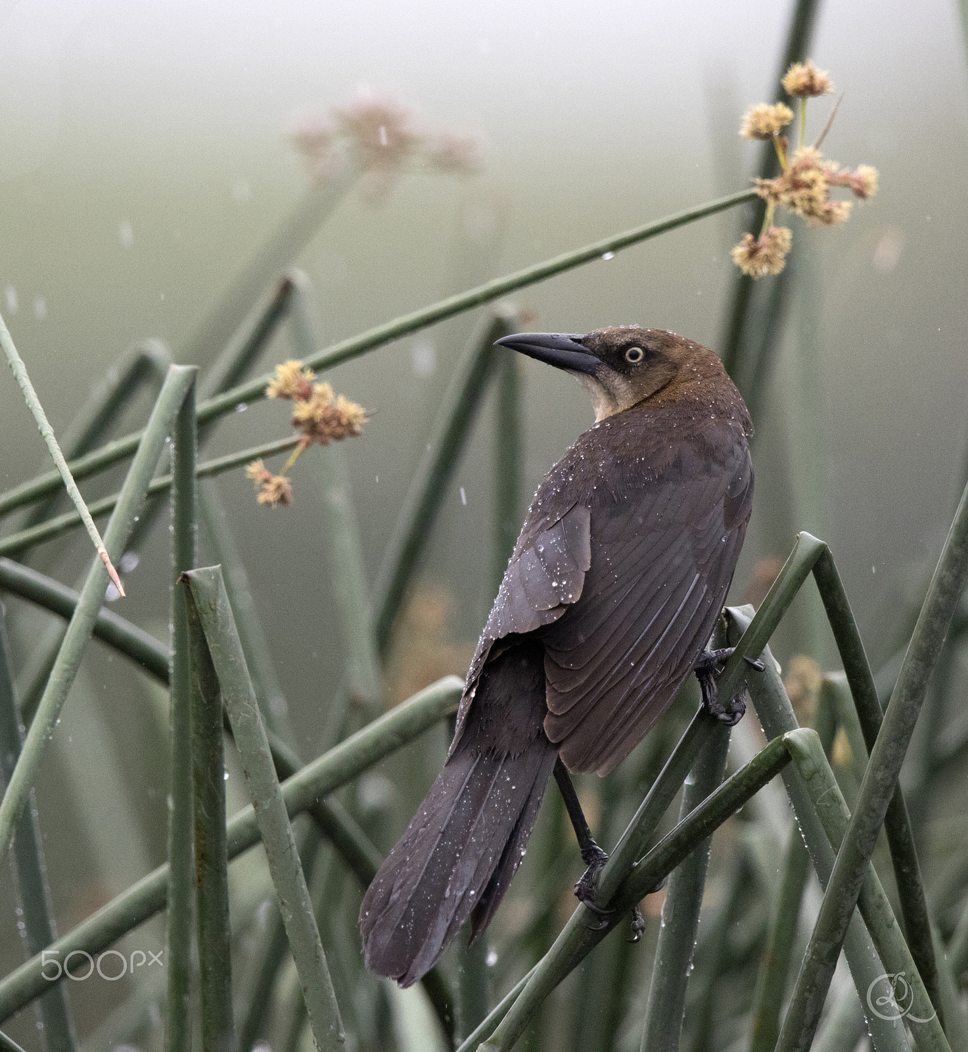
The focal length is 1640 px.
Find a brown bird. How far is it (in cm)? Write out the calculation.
Position in the image: (580, 630)
Opposite edges: (407, 983), (706, 352)
Size in the image = sqrt((706 - 407)**2 + (983 - 352)**2) = 698 px
True size ~ 22.5 cm
Distance = focal length * true size / size in the image = 1640 * 22.5 / 698 = 52.9 cm
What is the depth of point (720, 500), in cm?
58.3
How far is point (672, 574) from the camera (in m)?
0.546
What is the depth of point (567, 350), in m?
0.645
